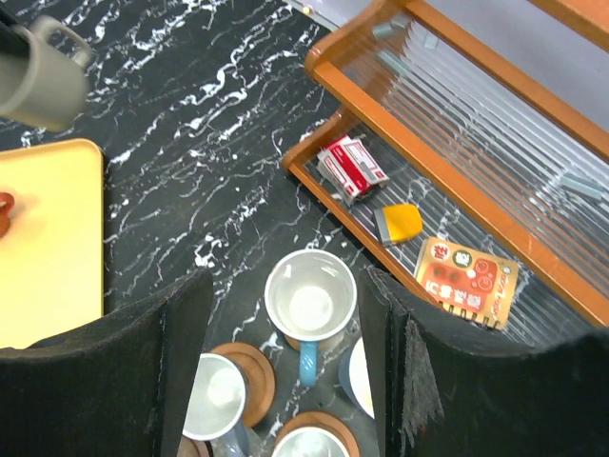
If the camera image were flipped horizontally, on which side of the light blue cup at x=309, y=290 would the grey-green cup at x=43, y=85 appear, right or left?
=> right
Suppose the light blue cup at x=309, y=290 gets carried past the grey-green cup at x=43, y=85 to its far side. Would it go right or left across the image?
=> left
If the image is read out row by row starting from the top, is the light blue cup at x=309, y=290 reached after the grey-green cup at x=43, y=85?
=> yes
